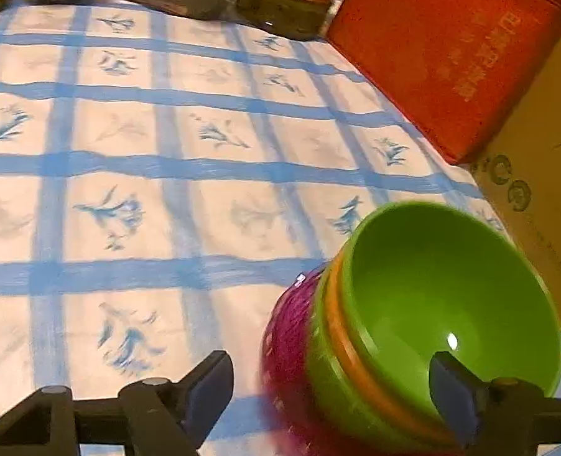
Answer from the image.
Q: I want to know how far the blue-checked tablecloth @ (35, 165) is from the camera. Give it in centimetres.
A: approximately 37.9 cm
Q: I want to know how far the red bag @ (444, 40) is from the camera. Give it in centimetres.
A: approximately 57.4 cm
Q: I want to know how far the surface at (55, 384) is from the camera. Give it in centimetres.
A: approximately 27.0 cm
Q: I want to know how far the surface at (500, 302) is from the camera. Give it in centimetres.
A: approximately 29.3 cm
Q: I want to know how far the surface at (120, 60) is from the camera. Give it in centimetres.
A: approximately 52.5 cm
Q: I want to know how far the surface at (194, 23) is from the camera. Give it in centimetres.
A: approximately 64.0 cm
